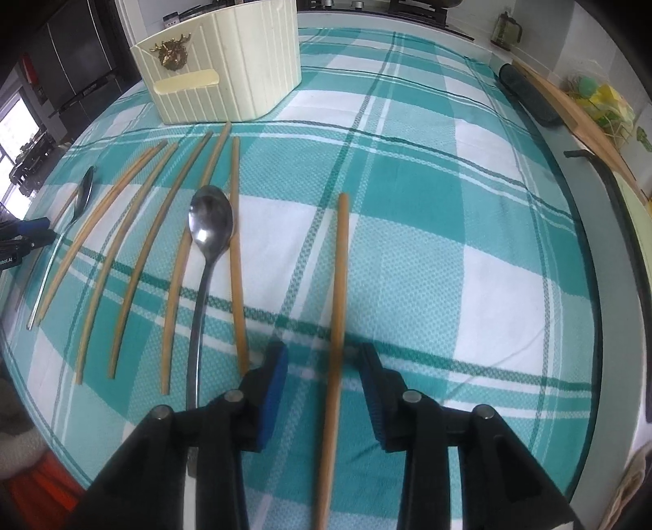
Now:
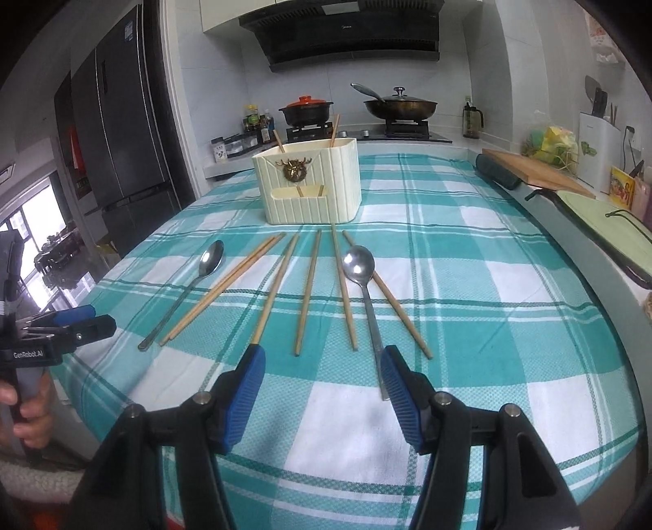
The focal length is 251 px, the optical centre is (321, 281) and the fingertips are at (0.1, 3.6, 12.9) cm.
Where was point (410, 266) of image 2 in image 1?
[308, 229]
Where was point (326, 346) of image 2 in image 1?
[138, 375]
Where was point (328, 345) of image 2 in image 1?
[139, 374]
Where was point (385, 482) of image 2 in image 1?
out of view
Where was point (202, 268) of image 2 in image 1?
[76, 207]
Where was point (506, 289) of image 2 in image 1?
[477, 328]
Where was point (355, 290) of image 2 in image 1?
[196, 271]
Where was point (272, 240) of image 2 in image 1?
[147, 155]
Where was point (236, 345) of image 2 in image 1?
[74, 341]
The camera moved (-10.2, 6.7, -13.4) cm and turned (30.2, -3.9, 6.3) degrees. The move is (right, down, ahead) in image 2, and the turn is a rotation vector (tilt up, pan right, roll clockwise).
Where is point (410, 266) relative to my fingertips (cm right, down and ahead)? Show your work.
Same point in image 1: (308, 229)
Lens distortion: small
With the camera's turn undone = (308, 229) rotated by (-30.2, 3.9, -6.3) degrees = (327, 366)
Shift in y = 366 − 266 = 100 px
Pixels from centre = 366 − 281 = 85 px
Depth = (focal length × move down − pixels from centre × move ahead) / shift = (251 × 6.7 − 85 × (-13.4)) / 100 = (1681.7 − (-1139)) / 100 = 2820.7 / 100 = 28.2 cm
Right of the camera ≈ 10.5 cm
Down from the camera ≈ -1.8 cm
Offset = (right, down, depth) − fingertips = (10.5, -1.8, 28.2) − (0.1, 3.6, 12.9) = (10.4, -5.4, 15.3) cm
Between the fingers? no
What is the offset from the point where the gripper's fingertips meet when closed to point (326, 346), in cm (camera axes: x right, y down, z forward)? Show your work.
Same point in image 1: (138, 375)
Lens distortion: too large to triangulate
Depth by eye ≈ 21.1 cm
Right of the camera = (x − centre x) × depth / focal length = (326 − 321) × 21.1 / 251 = 0.4 cm
Down from the camera = (y − centre y) × depth / focal length = (346 − 281) × 21.1 / 251 = 5.5 cm
Offset = (right, down, depth) − fingertips = (0.4, 5.5, 21.1) − (0.1, 3.6, 12.9) = (0.3, 1.9, 8.2) cm
Between the fingers? no
